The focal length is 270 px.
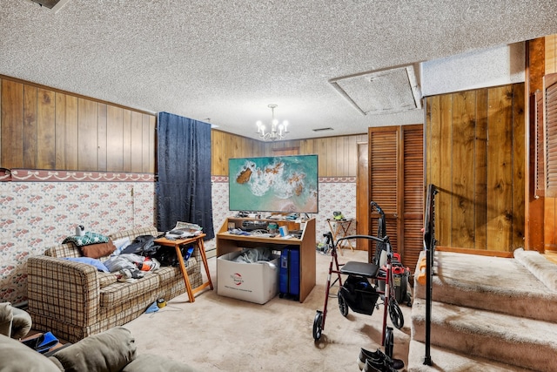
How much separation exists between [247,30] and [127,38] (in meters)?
0.87

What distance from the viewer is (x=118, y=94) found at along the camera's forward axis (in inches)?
123

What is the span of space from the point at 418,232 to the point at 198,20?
3.35 metres

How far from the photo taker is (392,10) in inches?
63.3

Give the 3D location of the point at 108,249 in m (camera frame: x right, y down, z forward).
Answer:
(-1.86, 0.70, 3.01)

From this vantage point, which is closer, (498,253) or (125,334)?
(125,334)

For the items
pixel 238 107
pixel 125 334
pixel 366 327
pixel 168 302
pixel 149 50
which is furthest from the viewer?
pixel 238 107

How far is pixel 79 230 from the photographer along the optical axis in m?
2.95

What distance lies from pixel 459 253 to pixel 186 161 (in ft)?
12.3

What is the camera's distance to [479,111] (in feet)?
8.73

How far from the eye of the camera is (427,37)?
1.89 meters

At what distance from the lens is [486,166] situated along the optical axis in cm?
264

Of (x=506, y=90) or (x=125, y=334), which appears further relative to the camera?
(x=506, y=90)

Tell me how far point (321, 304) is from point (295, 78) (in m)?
2.36

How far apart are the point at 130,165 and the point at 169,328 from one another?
7.20 ft

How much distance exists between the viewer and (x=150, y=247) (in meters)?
3.13

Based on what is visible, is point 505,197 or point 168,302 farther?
point 168,302

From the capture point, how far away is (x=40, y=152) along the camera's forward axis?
9.32 ft

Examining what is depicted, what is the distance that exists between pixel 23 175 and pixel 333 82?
126 inches

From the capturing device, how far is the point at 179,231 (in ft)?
10.9

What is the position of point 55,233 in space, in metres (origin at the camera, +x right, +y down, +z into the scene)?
(-2.38, 0.51, 2.92)

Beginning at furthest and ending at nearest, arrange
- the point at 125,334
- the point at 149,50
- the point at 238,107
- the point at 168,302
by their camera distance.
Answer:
1. the point at 238,107
2. the point at 168,302
3. the point at 149,50
4. the point at 125,334

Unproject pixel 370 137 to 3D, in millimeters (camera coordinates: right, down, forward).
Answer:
(1248, -662, 3734)
